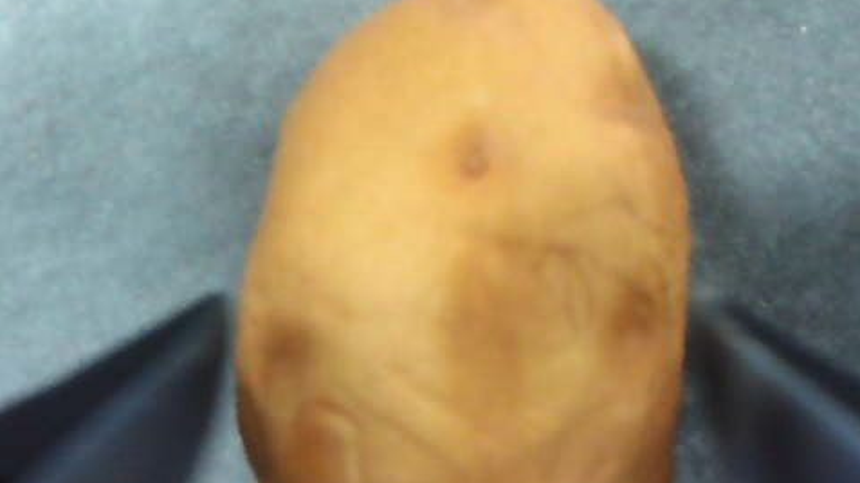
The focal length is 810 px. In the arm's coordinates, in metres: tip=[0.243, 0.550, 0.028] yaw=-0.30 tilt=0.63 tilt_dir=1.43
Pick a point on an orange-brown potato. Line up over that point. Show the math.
Orange-brown potato: pixel (460, 264)
Spot straight below the gripper: (473, 311)
Error right in the image: about 0.004 m
Error up in the image: about 0.002 m
Image right, in the arm's axes = (cos(yaw), sin(yaw)) = (cos(-0.30), sin(-0.30)) = (0.955, -0.296)
Image up, in the arm's axes = (-sin(yaw), cos(yaw)) = (0.296, 0.955)
Move = error right * image right + error up * image up = 0.004 * (0.955, -0.296) + 0.002 * (0.296, 0.955) = (0.004, 0.001) m
New position = tip + move = (0.243, 0.550) + (0.004, 0.001) = (0.247, 0.551) m
Distance to move = sqrt(0.004^2 + 0.001^2) = 0.004 m
Lined up before the move (within 0.02 m)? 0.004 < 0.02, so yes
